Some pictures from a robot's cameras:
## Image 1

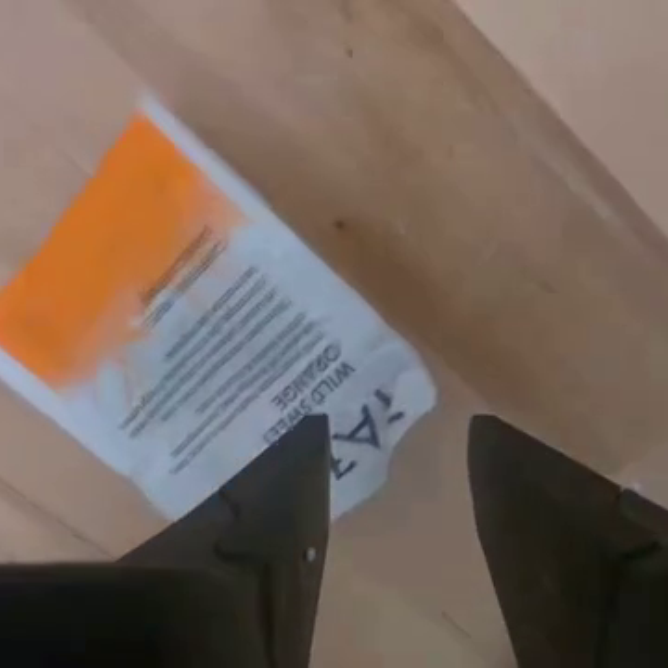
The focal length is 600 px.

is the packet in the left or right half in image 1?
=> Left
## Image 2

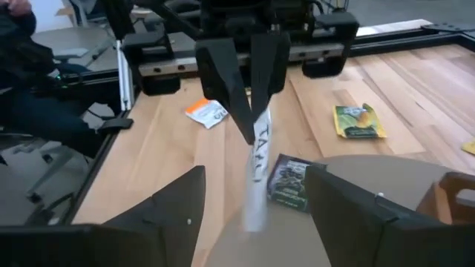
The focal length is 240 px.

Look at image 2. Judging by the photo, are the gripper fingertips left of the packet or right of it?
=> Left
